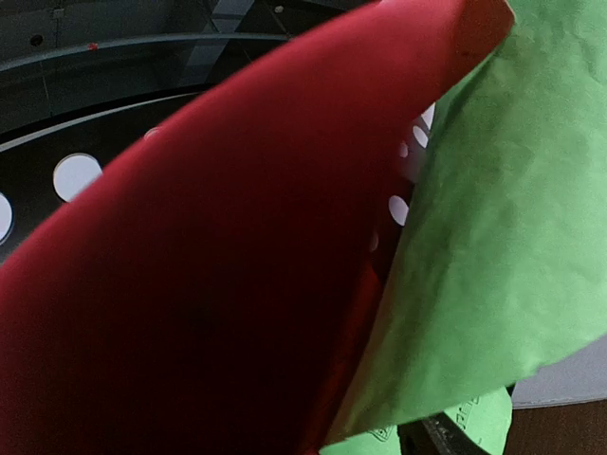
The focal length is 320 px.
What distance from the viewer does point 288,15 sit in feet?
8.628

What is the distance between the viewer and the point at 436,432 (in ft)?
0.204

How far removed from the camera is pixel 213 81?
8.397 feet

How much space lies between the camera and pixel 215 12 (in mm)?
1900

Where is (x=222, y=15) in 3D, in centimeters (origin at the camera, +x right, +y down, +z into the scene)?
(-68.5, -168.1, 195.7)

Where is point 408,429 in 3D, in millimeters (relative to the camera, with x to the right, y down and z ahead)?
(28, 56, 78)

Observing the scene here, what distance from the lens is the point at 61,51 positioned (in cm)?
125.1

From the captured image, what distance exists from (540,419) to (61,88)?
2.858 meters

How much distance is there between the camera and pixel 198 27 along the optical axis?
193.1 cm

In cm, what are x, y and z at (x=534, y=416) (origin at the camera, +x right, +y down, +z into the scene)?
(49.3, 39.9, 51.3)

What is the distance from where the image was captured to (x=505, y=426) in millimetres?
155

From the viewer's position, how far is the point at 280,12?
2581mm

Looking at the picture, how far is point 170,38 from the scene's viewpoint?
5.766ft
